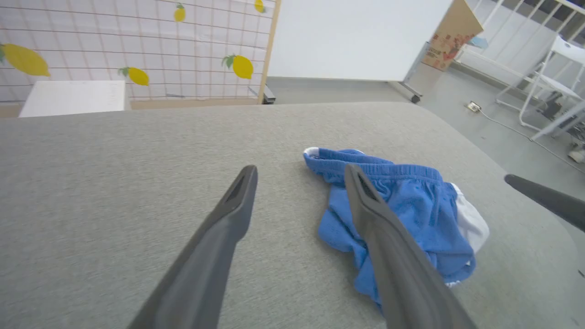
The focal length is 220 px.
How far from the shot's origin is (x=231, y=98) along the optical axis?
884mm

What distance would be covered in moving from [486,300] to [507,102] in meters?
3.527

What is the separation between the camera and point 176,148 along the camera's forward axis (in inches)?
10.29

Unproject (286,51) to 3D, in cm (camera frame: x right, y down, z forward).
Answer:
(-2.6, -49.0, 104.5)

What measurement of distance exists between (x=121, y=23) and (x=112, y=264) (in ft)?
2.235

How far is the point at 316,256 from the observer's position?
0.690ft

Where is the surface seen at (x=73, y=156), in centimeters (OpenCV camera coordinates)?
(-22.4, 0.1, 21.9)

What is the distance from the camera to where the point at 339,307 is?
18.5 cm

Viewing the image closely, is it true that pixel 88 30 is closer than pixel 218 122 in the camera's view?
No

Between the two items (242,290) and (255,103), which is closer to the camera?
(242,290)

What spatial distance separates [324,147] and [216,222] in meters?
0.276

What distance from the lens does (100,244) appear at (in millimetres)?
168

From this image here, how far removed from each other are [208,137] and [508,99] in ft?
12.225

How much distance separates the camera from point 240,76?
837mm

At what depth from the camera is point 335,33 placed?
1.089 m

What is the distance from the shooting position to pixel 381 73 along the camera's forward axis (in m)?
1.451

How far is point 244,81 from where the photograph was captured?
0.857 metres

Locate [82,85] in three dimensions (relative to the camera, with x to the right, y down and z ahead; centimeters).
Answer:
(-60.1, -20.2, 61.3)

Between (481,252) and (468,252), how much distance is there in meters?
0.115

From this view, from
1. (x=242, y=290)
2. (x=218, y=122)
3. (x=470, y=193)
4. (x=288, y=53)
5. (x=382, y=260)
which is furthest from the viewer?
(x=288, y=53)

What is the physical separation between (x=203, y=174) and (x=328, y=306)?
176mm

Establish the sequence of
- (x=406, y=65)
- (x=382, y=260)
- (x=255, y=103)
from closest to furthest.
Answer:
(x=382, y=260) → (x=255, y=103) → (x=406, y=65)
